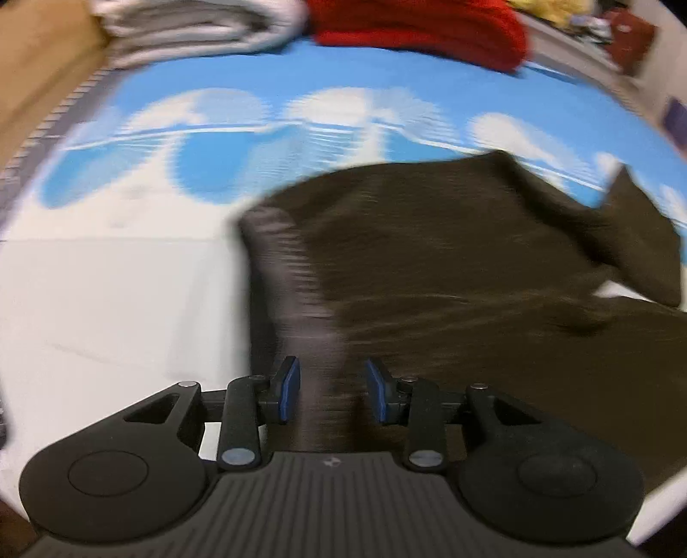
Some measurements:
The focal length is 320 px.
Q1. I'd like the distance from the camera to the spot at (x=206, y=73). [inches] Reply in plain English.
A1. The spot at (x=206, y=73) is at a depth of 20.8 in.

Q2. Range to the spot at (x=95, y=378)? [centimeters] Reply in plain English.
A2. Measured from the camera, the spot at (x=95, y=378) is 22.6 cm away.

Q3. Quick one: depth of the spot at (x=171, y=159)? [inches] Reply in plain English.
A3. The camera is separated from the spot at (x=171, y=159) by 14.6 in.

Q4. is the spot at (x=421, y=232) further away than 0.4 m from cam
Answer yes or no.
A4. No

